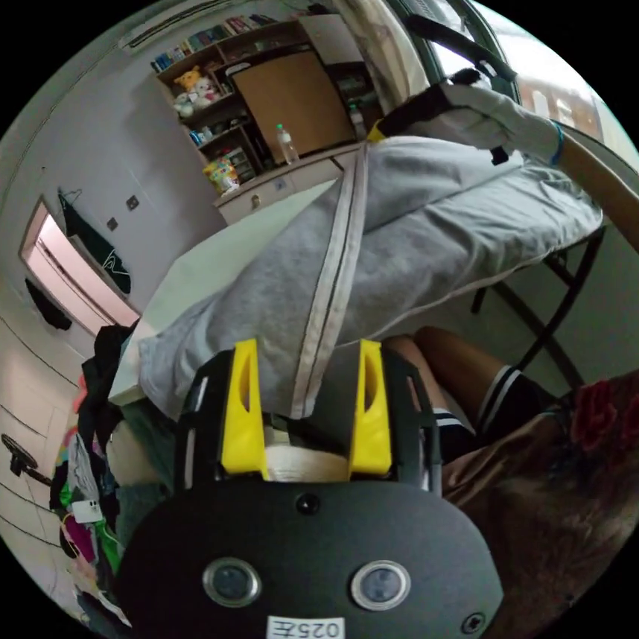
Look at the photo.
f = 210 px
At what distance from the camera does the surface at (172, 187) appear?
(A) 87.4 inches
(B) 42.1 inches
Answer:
B
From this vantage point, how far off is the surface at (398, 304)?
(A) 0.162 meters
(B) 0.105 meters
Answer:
A
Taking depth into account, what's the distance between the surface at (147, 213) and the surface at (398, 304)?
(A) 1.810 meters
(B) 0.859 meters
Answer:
A
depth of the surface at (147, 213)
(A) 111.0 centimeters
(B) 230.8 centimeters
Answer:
A
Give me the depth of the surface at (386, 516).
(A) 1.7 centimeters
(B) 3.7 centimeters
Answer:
B
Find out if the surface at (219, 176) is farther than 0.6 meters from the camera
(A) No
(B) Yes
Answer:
B
